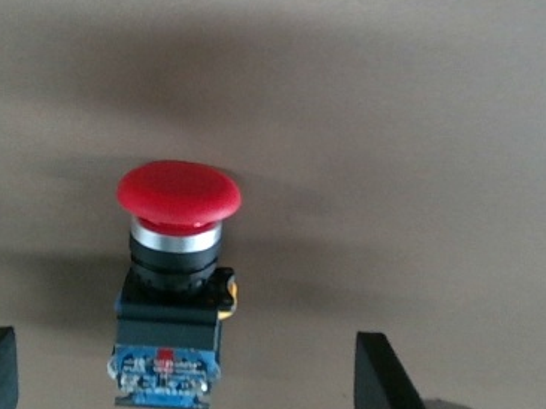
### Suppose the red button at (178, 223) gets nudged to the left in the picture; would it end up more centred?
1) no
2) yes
1

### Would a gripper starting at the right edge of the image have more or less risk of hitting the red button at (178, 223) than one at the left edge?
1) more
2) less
2

